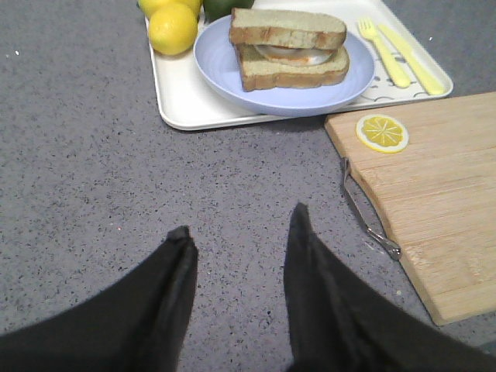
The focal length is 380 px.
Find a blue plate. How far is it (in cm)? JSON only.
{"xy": [218, 65], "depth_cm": 50.3}
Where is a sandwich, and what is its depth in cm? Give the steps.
Position in the image: (287, 48)
Opposite edges: (235, 49), (342, 44)
Span in the image = √((342 - 235)² + (49 - 44)²) = 107 px
Physical span ≈ 13.2 cm
Depth = focal length × physical span / span in the image = 380 × 13.2 / 107 = 46.9 cm
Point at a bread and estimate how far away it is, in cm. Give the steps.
Position in the image: (290, 29)
Opposite edges: (230, 24), (346, 33)
Span in the image = √((346 - 230)² + (33 - 24)²) = 116 px
Physical span ≈ 13.4 cm
Depth = focal length × physical span / span in the image = 380 × 13.4 / 116 = 43.9 cm
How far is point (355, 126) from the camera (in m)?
0.430
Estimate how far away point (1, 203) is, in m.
0.352
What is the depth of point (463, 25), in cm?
63.0
